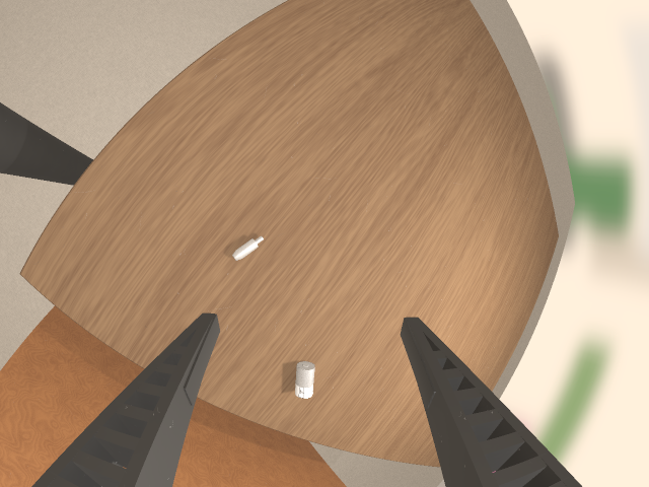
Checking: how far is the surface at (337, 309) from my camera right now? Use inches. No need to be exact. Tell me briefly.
Estimated at 17 in.
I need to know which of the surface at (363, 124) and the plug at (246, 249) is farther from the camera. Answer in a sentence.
The farther one is the surface at (363, 124).
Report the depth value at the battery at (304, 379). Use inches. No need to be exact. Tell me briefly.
Around 15 in.
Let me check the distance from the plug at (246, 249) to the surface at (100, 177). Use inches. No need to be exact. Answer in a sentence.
That's roughly 7 in.
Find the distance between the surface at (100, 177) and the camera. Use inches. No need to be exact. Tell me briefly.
Depth: 10 in.
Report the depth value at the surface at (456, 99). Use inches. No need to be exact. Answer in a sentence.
The depth is 20 in.
